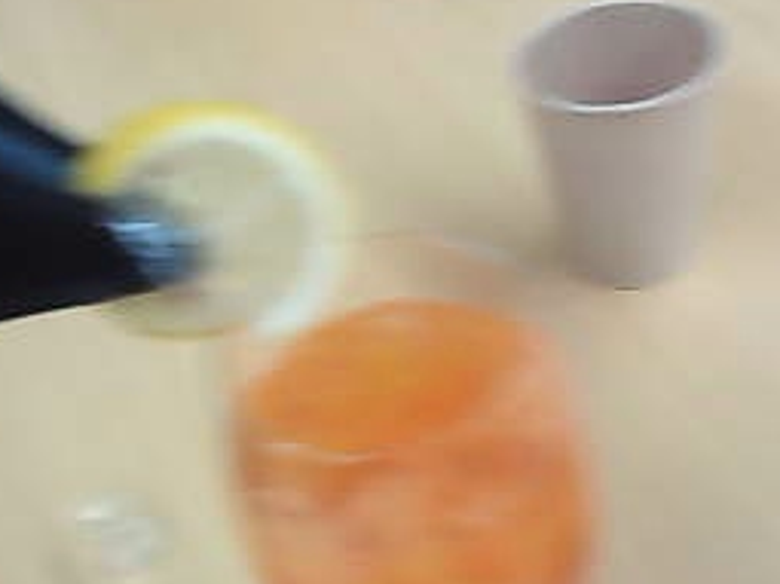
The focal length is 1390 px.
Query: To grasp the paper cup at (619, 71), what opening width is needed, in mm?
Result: 60 mm
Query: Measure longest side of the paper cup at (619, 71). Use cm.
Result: 10.9 cm
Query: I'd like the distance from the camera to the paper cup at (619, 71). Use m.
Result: 0.546 m
